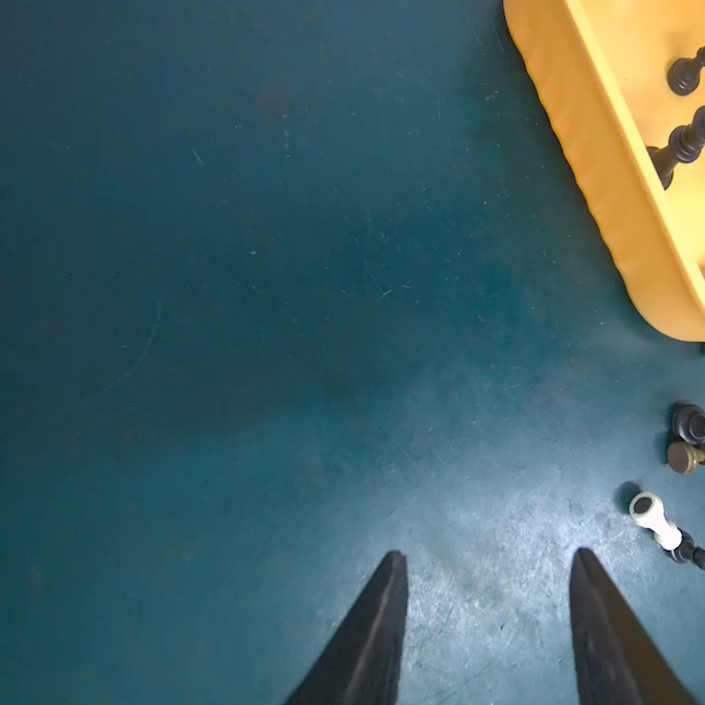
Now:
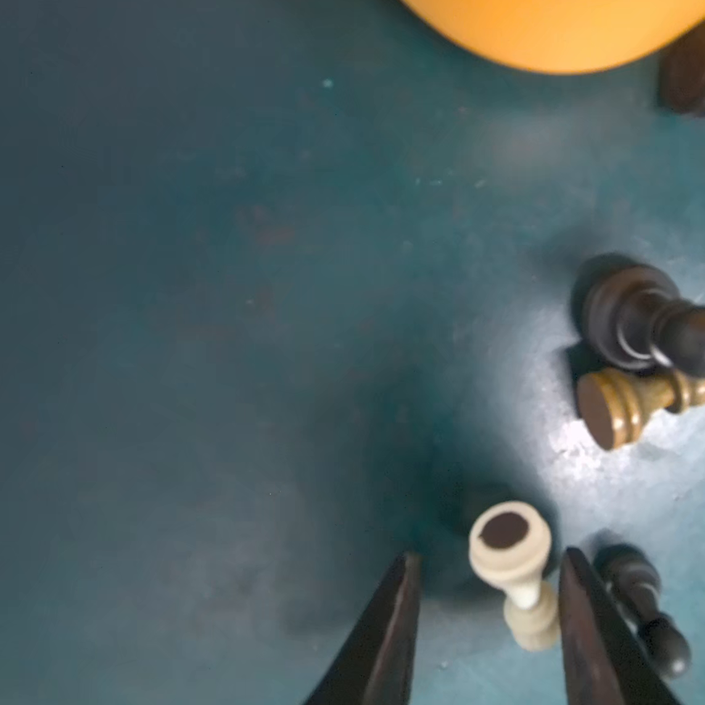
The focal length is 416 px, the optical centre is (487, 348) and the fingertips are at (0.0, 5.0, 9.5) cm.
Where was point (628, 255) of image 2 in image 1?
[691, 402]
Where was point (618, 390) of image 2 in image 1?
[688, 449]
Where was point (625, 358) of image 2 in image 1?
[690, 438]
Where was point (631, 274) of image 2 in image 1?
[692, 407]
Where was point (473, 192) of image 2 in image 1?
[640, 367]
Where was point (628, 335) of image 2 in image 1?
[693, 429]
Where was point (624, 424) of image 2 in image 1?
[690, 463]
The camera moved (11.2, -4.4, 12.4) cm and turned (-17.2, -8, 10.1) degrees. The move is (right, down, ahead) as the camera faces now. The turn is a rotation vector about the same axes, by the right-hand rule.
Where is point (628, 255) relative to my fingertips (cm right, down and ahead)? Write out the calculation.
In image 1: (691, 402)
Lens distortion: small
With the camera's turn undone = (691, 402) rotated by (17.2, 8, -10.1) degrees = (770, 229)
Parallax in x = 770 - 628 = 142 px
Pixels from centre = 770 - 487 = 283 px
Depth = (focal length * move right - pixels from centre * move ahead) / parallax = (416 * 11.2 - 283 * 12.4) / 142 = (4659.2 - 3509.2) / 142 = 1150 / 142 = 8.1 cm
Right of the camera = (x - centre x) * depth / focal length = (628 - 487) * 8.1 / 416 = 2.7 cm
Down from the camera = (y - centre y) * depth / focal length = (255 - 348) * 8.1 / 416 = -1.8 cm
From the fingertips = (right, down, depth) - fingertips = (2.7, -1.8, 8.1) - (0.0, 5.0, 9.5) = (2.7, -6.8, -1.4) cm
Between the fingers? no
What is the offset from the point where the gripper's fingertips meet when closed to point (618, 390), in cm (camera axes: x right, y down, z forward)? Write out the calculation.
In image 1: (688, 449)
Lens distortion: small
With the camera's turn undone = (688, 449) rotated by (17.2, 8, -10.1) degrees = (766, 281)
Parallax in x = 766 - 618 = 148 px
Pixels from centre = 766 - 487 = 279 px
Depth = (focal length * move right - pixels from centre * move ahead) / parallax = (416 * 11.2 - 279 * 12.4) / 148 = (4659.2 - 3459.6) / 148 = 1199.6 / 148 = 8.1 cm
Right of the camera = (x - centre x) * depth / focal length = (618 - 487) * 8.1 / 416 = 2.6 cm
Down from the camera = (y - centre y) * depth / focal length = (390 - 348) * 8.1 / 416 = 0.8 cm
From the fingertips = (right, down, depth) - fingertips = (2.6, 0.8, 8.1) - (0.0, 5.0, 9.5) = (2.6, -4.2, -1.4) cm
Between the fingers? no
